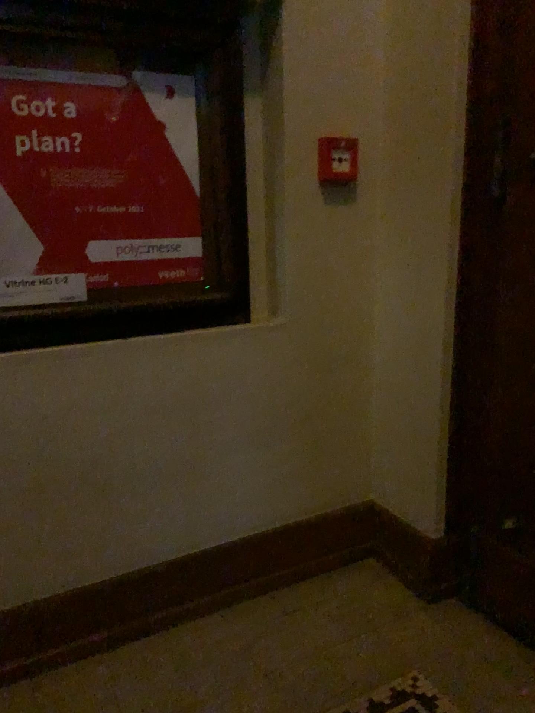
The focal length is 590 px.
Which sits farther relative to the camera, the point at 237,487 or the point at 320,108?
the point at 237,487

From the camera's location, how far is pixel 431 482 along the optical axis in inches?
78.9

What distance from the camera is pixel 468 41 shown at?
172 cm

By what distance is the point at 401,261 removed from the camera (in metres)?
2.06

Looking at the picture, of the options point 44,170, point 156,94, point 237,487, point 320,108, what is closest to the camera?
point 44,170

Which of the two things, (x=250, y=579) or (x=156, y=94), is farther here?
(x=250, y=579)

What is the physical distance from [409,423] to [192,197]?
1.08m

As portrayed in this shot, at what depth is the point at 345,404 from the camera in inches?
86.0

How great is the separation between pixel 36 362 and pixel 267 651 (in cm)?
111

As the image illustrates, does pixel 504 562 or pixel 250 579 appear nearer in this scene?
pixel 504 562

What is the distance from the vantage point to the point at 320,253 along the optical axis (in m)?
2.00

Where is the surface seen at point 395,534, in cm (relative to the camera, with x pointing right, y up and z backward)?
(48, -70, -221)

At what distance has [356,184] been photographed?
6.63 ft

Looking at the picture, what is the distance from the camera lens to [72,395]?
5.57ft

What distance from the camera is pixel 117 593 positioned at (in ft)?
6.07

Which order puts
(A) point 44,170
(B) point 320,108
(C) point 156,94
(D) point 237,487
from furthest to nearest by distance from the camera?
(D) point 237,487
(B) point 320,108
(C) point 156,94
(A) point 44,170

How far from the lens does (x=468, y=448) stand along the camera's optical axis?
1973 mm

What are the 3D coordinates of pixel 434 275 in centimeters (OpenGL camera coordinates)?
(54, 23, -188)

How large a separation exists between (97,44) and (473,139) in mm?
1122

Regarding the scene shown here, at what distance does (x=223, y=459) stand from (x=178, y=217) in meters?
0.81

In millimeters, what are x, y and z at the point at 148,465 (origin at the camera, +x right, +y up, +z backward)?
(-373, -366, -1853)

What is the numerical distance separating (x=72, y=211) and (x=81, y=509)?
0.89m

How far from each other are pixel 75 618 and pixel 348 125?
180 centimetres
